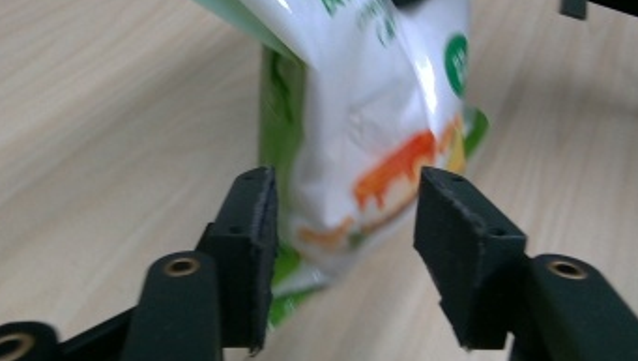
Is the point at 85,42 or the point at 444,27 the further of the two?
the point at 85,42

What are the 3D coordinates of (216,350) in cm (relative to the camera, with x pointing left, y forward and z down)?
(1.3, 5.3, 2.2)

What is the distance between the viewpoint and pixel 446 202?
0.291ft

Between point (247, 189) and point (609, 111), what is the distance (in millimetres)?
273

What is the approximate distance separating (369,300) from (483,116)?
0.453 ft

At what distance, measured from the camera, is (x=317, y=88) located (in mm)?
122

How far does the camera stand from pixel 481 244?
0.242 feet

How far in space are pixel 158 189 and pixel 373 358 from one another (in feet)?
0.413

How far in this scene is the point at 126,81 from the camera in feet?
0.791

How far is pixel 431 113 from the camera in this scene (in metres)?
0.148

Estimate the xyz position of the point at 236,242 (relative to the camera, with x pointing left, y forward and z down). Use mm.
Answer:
(15, 73, 11)

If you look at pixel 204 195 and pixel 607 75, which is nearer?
pixel 204 195

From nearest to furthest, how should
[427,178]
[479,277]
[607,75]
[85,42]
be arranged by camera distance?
[479,277] → [427,178] → [85,42] → [607,75]

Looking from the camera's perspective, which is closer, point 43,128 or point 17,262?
point 17,262

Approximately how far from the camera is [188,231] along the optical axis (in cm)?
18.7

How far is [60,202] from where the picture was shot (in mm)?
189

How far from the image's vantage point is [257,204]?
8.5cm

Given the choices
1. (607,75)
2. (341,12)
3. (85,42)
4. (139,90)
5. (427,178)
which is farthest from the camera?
(607,75)

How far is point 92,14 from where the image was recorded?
278 millimetres

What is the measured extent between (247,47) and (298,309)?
17.9 centimetres

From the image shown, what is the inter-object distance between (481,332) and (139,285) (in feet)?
0.463

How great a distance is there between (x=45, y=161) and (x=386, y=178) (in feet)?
0.563

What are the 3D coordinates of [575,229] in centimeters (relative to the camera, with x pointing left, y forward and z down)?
(-13.0, 20.7, 2.5)
